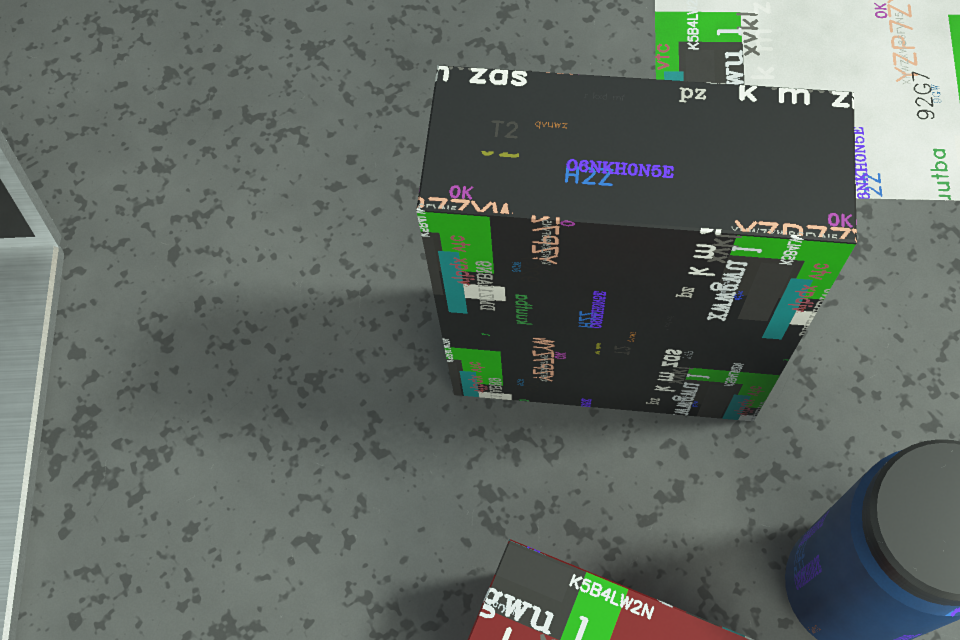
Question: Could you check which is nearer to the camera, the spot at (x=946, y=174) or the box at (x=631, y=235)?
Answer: The box at (x=631, y=235) is closer to the camera.

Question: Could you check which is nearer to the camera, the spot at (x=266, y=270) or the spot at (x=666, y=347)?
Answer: The spot at (x=666, y=347) is closer to the camera.

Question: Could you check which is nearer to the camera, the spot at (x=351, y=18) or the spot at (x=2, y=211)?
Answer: The spot at (x=2, y=211) is closer to the camera.

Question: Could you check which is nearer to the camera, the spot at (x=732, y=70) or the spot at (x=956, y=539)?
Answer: The spot at (x=956, y=539) is closer to the camera.

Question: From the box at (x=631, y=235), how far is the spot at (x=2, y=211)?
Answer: ~36.2cm

